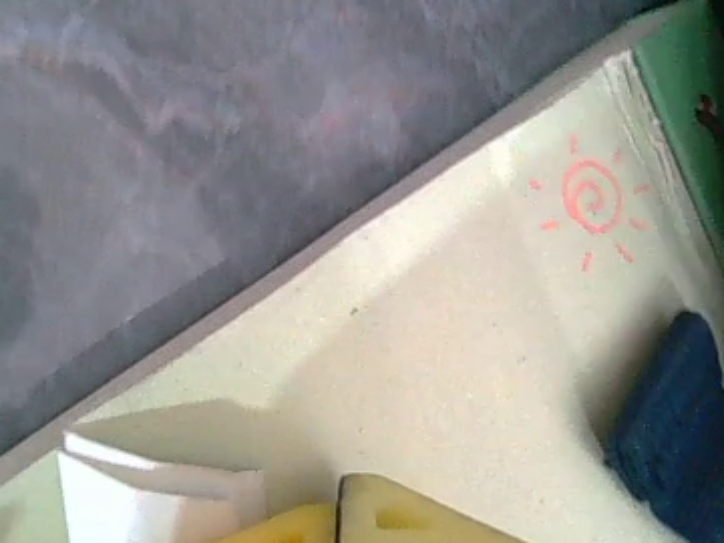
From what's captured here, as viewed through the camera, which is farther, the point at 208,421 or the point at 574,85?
the point at 574,85

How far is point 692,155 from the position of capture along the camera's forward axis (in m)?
0.124

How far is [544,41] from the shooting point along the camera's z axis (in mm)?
131

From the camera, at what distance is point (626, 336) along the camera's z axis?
0.393ft

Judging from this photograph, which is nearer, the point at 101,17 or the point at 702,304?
the point at 101,17

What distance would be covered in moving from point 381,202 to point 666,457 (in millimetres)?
54

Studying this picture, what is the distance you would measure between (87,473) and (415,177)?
0.059 metres

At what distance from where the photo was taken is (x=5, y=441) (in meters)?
0.090

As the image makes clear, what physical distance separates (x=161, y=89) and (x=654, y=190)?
75 mm

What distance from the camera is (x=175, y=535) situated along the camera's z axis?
88 mm

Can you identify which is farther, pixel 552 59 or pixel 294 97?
pixel 552 59

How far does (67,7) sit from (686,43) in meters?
0.092

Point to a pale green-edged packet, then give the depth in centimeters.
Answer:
[497,332], 11.0 centimeters

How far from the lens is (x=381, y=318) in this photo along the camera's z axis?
0.337 ft

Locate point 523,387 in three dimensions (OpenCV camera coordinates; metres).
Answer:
(0.022, 0.016, 0.112)

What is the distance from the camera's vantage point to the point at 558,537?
0.114 m

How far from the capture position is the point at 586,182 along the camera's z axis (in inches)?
4.58

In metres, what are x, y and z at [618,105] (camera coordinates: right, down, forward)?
(0.038, -0.025, 0.119)
